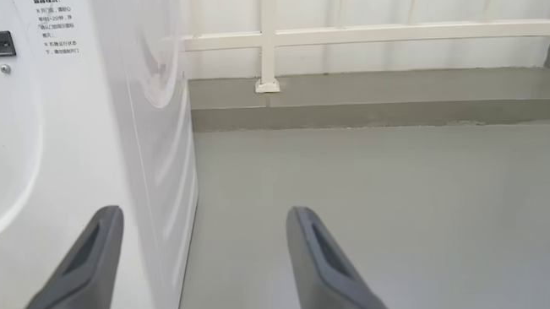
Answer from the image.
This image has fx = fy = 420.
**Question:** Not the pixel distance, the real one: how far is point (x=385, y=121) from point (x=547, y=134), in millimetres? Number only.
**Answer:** 366

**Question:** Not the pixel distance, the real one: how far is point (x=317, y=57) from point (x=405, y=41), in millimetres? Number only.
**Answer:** 248

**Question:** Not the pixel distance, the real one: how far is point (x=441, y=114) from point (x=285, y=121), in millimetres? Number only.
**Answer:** 389

